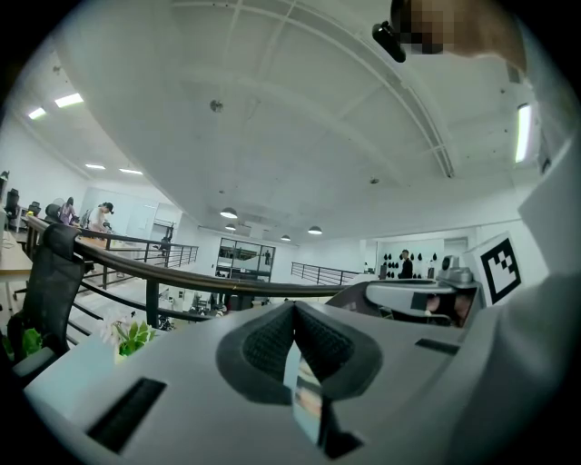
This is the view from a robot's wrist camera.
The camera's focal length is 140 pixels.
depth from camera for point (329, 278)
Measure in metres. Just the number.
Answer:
5.71
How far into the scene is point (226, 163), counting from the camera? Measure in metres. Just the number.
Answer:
3.26
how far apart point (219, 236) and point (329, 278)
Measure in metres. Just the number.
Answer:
6.21
